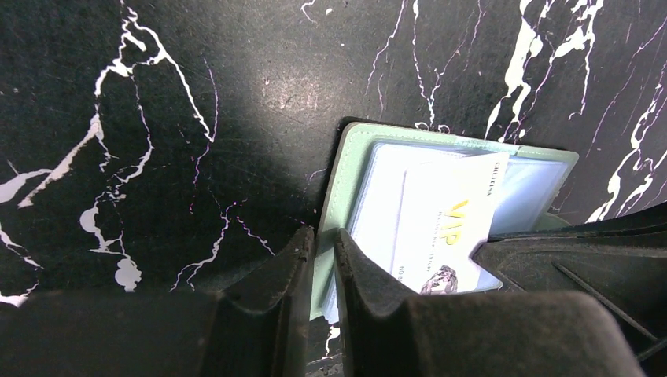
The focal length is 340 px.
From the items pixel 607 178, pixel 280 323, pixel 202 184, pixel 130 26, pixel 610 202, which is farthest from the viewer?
pixel 610 202

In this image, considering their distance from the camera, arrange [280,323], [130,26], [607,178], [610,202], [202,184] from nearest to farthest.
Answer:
[280,323] → [130,26] → [202,184] → [607,178] → [610,202]

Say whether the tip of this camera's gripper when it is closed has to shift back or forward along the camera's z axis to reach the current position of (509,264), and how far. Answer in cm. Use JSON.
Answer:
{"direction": "forward", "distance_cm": 2.7}

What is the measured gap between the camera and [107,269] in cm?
12.1

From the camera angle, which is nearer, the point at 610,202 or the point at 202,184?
the point at 202,184

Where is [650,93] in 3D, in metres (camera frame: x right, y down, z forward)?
(0.195, -0.060, 0.203)

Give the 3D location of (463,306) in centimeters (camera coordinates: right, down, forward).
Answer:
(1.3, 1.1, 3.3)

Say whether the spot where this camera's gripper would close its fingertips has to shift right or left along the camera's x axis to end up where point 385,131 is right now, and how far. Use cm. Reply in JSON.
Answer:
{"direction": "right", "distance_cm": 2.6}

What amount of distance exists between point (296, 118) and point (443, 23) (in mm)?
65

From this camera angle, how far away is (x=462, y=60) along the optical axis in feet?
0.449

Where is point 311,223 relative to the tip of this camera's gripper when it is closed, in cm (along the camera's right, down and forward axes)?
(-0.5, -0.4, -0.1)

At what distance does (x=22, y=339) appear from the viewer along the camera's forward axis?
3.1 cm

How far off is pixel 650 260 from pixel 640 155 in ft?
0.428

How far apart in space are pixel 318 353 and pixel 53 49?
0.189 meters

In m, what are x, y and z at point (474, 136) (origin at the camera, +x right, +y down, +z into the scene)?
(0.070, -0.026, 0.161)

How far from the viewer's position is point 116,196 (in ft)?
0.360

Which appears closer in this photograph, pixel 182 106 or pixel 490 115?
pixel 182 106

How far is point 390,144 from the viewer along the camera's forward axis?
0.139 m

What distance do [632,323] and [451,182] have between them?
0.350 ft

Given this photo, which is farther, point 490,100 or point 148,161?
point 490,100

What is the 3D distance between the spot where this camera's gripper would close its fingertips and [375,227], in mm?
25

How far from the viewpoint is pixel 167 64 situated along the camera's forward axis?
0.318 ft

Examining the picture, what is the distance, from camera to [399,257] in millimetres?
169

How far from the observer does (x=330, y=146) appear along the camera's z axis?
133 mm

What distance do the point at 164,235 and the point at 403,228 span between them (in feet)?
0.333

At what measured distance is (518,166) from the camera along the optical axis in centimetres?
17.9

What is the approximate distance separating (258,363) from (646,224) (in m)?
0.194
